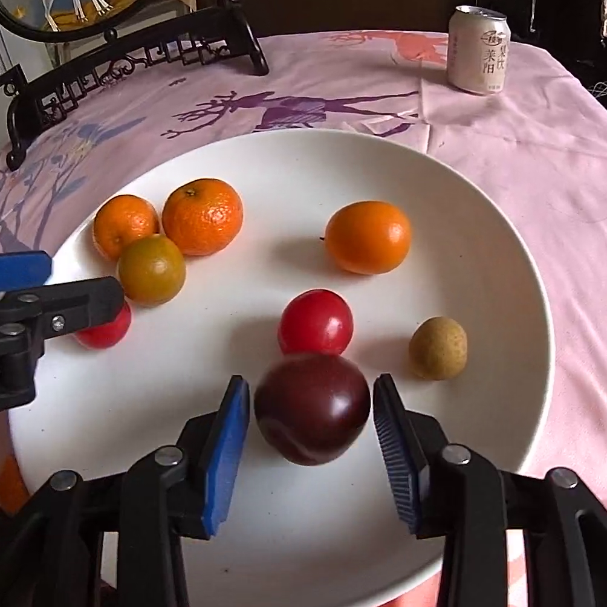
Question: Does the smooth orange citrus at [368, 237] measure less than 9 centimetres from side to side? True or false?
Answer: True.

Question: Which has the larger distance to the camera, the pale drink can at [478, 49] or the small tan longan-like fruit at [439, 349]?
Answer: The pale drink can.

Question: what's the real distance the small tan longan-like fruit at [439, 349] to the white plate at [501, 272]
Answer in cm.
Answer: Somewhere around 5.0 centimetres.

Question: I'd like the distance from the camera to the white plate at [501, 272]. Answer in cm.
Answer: The depth is 15.1 centimetres.

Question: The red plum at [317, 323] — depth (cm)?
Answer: Approximately 14.2 centimetres.

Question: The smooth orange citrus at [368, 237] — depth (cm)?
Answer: Maybe 16.2 centimetres.

